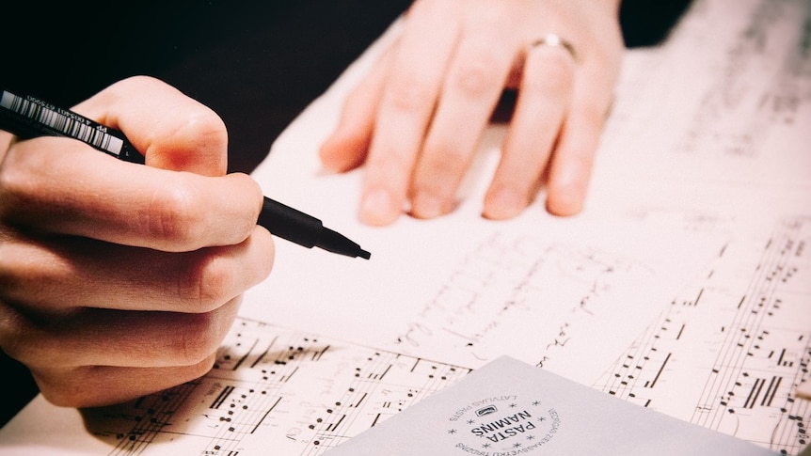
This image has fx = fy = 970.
The estimate for the length of the gold ring near (555, 42) is 19mm.
The width across the pen nib near (341, 244) works out to 6mm.
In real life, the pen nib near (341, 244) is about 18mm long.
